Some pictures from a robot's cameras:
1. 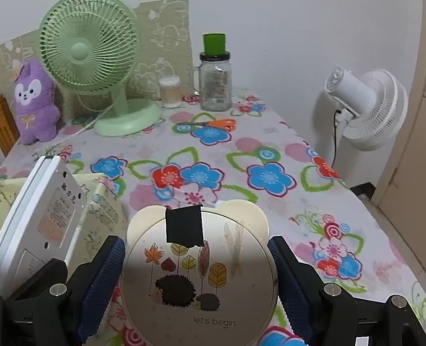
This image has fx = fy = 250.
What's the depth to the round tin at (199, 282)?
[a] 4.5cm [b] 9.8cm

[b]

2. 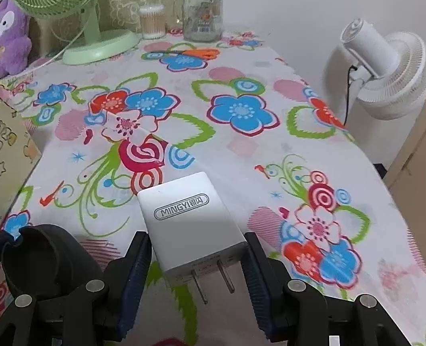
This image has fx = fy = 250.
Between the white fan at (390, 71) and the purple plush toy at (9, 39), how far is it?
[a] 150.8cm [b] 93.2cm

[b]

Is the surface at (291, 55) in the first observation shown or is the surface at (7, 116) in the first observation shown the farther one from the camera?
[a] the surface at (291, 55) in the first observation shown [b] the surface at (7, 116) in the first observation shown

[a]

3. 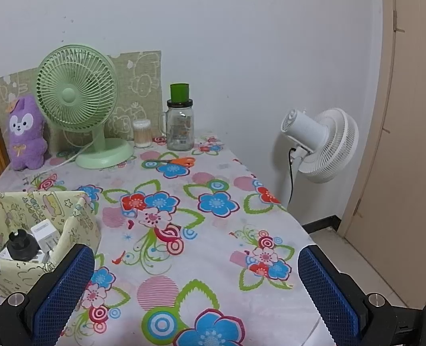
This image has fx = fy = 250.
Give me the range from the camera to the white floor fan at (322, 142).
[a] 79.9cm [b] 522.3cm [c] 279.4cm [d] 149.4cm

[a]

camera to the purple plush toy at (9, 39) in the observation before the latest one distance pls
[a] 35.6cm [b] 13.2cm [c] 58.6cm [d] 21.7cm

[a]

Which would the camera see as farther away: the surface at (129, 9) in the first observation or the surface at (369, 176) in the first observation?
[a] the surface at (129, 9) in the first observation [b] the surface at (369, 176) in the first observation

[b]

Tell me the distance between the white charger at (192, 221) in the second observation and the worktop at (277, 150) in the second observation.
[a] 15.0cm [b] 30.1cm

[a]

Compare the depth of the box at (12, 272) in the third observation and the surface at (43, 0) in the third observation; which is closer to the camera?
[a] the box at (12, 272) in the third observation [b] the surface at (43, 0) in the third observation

[a]

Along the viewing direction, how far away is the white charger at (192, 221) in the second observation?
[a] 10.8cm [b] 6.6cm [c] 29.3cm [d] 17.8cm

[a]

